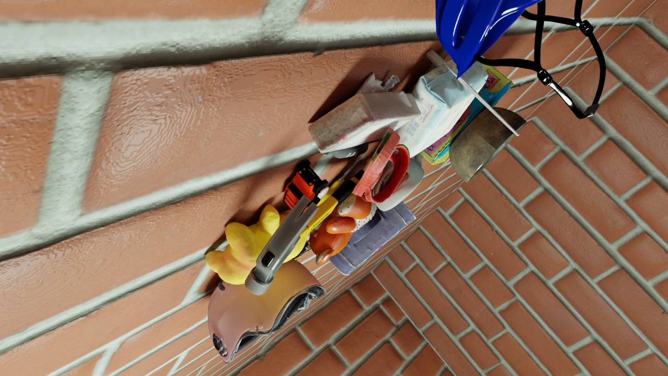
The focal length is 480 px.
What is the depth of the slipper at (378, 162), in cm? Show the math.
Edges: (399, 135), (362, 198)
Real span across the view ≈ 11.6 cm
Apparent span = √((399 - 362)² + (198 - 135)²) = 73 px
Distance = focal length · real span / apparent span = 480 · 11.6 / 73 = 76.3 cm
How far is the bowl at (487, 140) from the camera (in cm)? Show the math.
Edges: (511, 110), (454, 170)
Real span across the view ≈ 16.2 cm
Apparent span = √((511 - 454)² + (170 - 110)²) = 83 px
Distance = focal length · real span / apparent span = 480 · 16.2 / 83 = 93.7 cm
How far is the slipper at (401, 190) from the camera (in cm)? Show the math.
Edges: (421, 156), (380, 210)
Real span across the view ≈ 13.6 cm
Apparent span = √((421 - 380)² + (210 - 156)²) = 68 px
Distance = focal length · real span / apparent span = 480 · 13.6 / 68 = 96.0 cm
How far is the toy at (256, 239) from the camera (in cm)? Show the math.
Edges: (219, 276), (309, 231)
Real span across the view ≈ 16.9 cm
Apparent span = √((309 - 219)² + (276 - 231)²) = 101 px
Distance = focal length · real span / apparent span = 480 · 16.9 / 101 = 80.3 cm
